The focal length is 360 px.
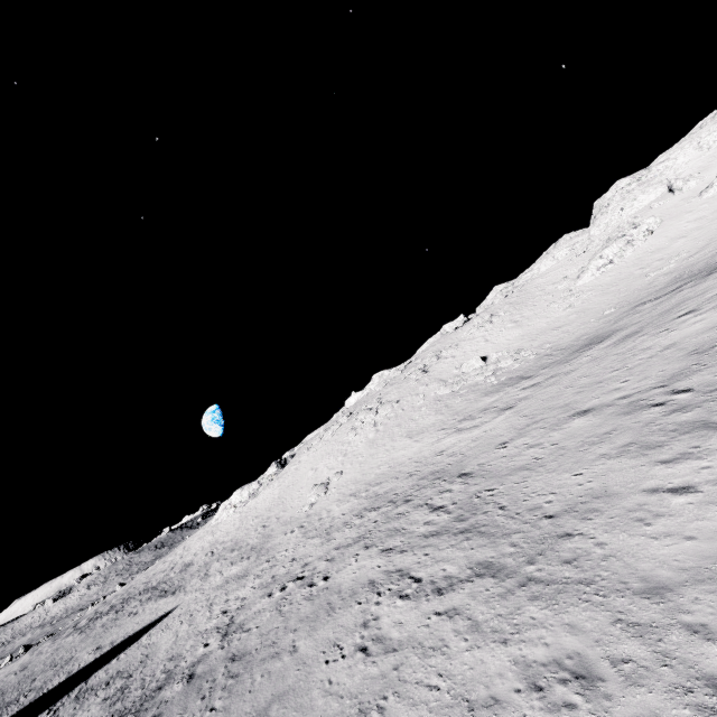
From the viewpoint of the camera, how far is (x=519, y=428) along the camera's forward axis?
20.5 metres

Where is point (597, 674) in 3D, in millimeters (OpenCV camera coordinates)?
(4571, 6049, 6852)

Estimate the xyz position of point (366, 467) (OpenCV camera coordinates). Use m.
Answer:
(0.81, 10.47, 34.38)

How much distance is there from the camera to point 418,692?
337 inches

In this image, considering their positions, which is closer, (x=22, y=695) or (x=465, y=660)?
(x=465, y=660)

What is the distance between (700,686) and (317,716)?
8606mm

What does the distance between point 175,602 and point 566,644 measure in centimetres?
3393

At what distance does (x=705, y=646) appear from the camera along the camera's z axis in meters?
6.34

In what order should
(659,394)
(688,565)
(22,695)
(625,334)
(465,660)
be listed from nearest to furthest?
(688,565) < (465,660) < (659,394) < (625,334) < (22,695)

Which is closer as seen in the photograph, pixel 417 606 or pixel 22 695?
pixel 417 606

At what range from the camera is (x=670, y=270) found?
3366 centimetres

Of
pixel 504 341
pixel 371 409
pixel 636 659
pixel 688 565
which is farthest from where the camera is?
pixel 371 409

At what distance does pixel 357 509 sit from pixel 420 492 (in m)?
6.92

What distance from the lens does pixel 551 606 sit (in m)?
8.77

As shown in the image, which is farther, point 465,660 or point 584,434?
point 584,434

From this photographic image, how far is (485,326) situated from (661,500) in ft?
140

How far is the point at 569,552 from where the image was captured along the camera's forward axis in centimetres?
1005

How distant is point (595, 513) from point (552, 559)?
2.08 meters

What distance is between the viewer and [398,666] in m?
9.64

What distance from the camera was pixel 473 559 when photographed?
39.7ft

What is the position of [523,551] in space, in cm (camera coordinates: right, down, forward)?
(512, 598, 1110)

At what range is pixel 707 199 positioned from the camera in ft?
133

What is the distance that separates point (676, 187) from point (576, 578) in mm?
57714
